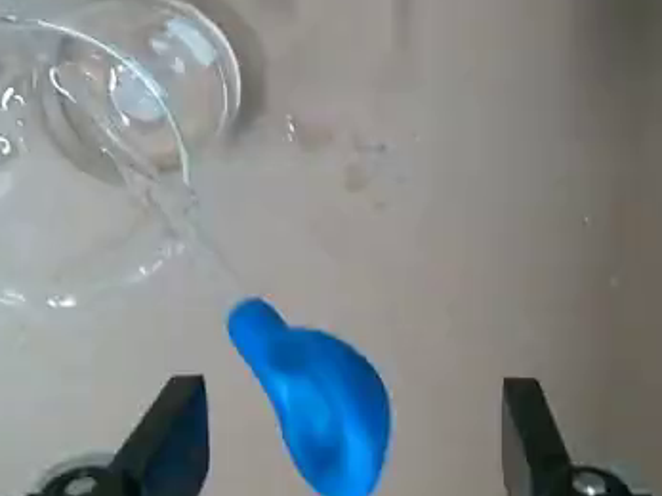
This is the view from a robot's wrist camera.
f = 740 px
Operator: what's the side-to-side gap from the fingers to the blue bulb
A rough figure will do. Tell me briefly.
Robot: For the blue bulb: 7 mm left.
